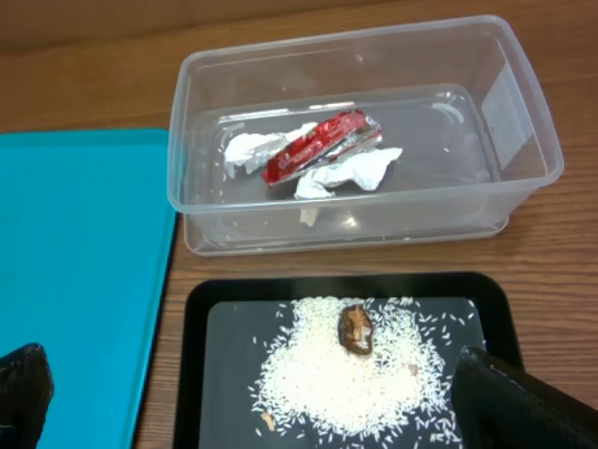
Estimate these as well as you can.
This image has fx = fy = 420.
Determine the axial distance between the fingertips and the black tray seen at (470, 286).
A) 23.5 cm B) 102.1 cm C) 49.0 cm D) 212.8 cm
A
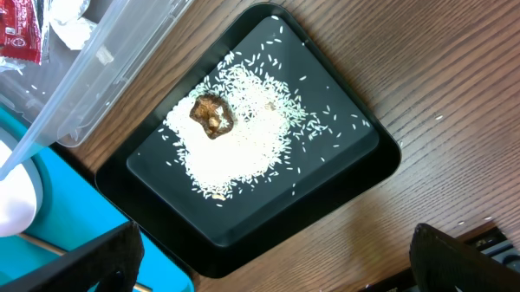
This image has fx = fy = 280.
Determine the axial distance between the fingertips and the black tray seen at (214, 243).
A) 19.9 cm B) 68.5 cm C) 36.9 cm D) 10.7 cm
A
